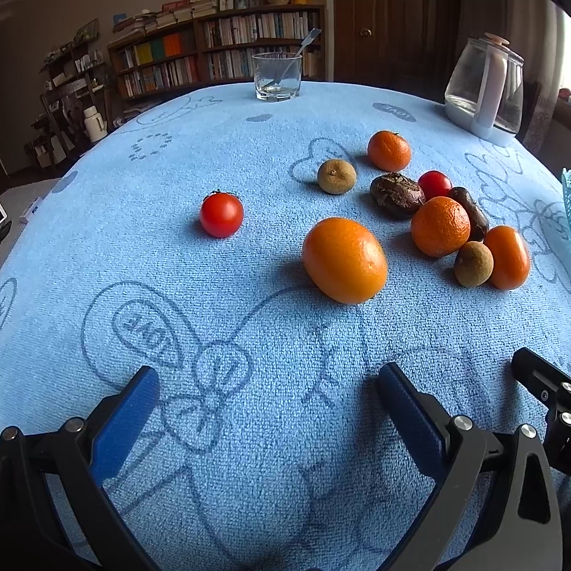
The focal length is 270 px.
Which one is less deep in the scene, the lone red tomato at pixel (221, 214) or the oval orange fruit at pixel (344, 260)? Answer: the oval orange fruit
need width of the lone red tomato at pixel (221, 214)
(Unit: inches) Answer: around 1.0 inches
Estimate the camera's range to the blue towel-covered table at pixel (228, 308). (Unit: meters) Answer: around 0.132 meters
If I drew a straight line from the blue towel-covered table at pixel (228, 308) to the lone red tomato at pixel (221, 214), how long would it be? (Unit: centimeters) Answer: around 5.5 centimeters
